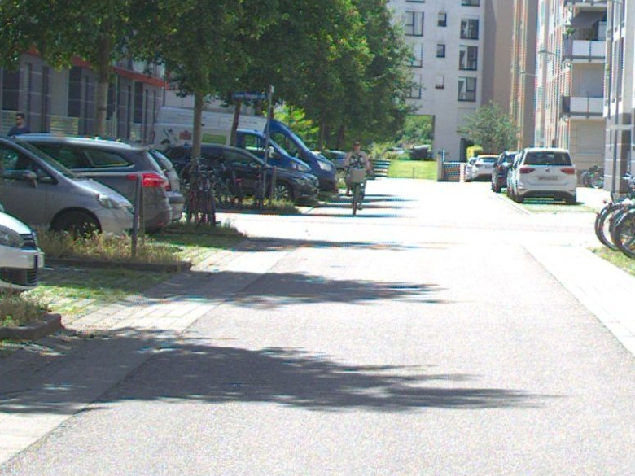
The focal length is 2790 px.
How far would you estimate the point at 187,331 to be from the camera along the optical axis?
22222 millimetres

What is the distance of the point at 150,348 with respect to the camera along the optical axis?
20.5 m

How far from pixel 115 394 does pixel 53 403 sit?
694 millimetres

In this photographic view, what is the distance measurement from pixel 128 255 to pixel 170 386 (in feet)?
52.9

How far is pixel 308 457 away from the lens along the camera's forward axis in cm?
1352

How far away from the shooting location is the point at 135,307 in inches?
1007

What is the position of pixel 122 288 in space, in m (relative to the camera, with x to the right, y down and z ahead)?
(-1.93, 0.50, 27.83)

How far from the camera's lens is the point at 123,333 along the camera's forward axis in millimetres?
22275

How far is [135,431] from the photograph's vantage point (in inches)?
575

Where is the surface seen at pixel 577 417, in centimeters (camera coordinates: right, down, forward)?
(147, 101, 1577)

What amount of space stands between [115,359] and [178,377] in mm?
1543

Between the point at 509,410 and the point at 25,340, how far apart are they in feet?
19.0

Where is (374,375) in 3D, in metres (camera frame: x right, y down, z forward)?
(0.37, 0.90, 18.53)

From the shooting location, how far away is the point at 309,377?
722 inches

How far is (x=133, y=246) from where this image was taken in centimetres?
3405

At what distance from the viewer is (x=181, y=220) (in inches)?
1542

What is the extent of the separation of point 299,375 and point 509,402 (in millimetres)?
2196
